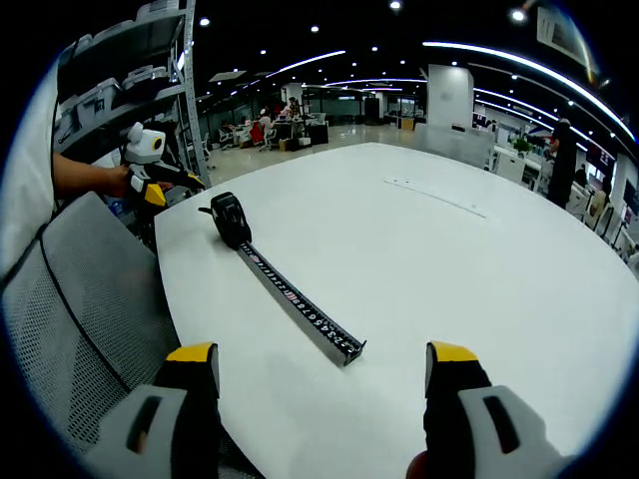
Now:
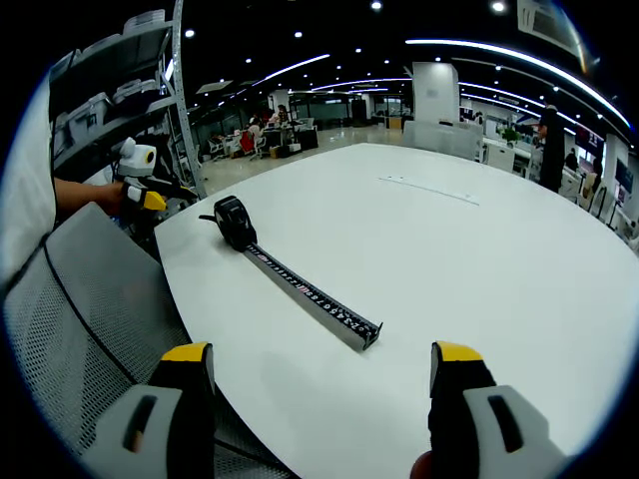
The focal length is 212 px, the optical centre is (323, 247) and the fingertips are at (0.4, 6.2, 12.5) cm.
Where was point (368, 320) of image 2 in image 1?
[352, 336]
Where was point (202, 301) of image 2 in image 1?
[194, 300]
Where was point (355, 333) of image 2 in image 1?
[337, 348]
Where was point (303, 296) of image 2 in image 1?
[289, 304]
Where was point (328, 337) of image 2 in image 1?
[312, 349]
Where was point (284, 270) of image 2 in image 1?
[274, 274]
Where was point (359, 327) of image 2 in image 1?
[342, 342]
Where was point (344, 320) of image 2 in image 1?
[328, 333]
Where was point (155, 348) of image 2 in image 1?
[143, 348]
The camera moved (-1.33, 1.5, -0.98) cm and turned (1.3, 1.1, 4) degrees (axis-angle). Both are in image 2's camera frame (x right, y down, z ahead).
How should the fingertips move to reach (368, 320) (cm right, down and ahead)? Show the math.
Match in image 1: (352, 336)
Lens distortion: too large to triangulate
Depth by eye: about 19.5 cm
Right of the camera: about 4.4 cm
Down from the camera: about 7.2 cm
Offset = (right, down, depth) - fingertips = (4.4, 7.2, 19.5) - (0.4, 6.2, 12.5) = (4.0, 1.0, 7.0) cm
Is that point where the fingertips would close? no
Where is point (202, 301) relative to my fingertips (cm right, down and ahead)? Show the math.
Match in image 1: (194, 300)
Lens distortion: too large to triangulate
Depth by eye: about 25.3 cm
Right of the camera: about -16.8 cm
Down from the camera: about 7.6 cm
Offset = (right, down, depth) - fingertips = (-16.8, 7.6, 25.3) - (0.4, 6.2, 12.5) = (-17.2, 1.4, 12.8) cm
Is that point where the fingertips would close? no
